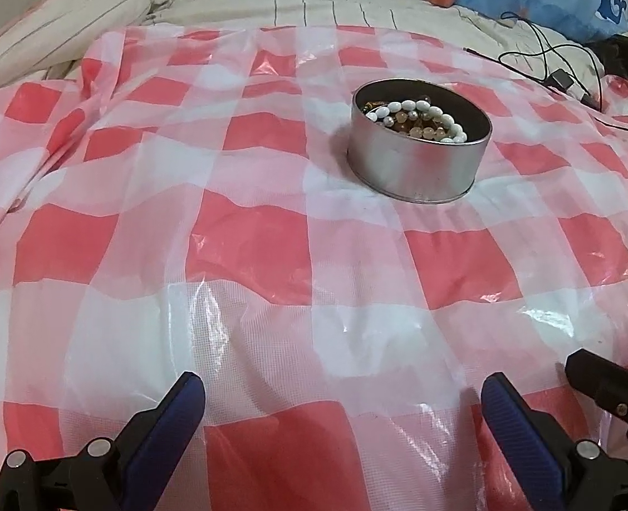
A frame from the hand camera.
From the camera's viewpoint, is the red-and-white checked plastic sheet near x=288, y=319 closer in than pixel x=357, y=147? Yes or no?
Yes.
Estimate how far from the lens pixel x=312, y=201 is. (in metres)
0.19 metres.
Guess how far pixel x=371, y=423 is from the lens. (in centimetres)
11 centimetres.
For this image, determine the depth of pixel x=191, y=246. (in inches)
6 inches.
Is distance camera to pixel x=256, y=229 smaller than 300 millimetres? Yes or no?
Yes.
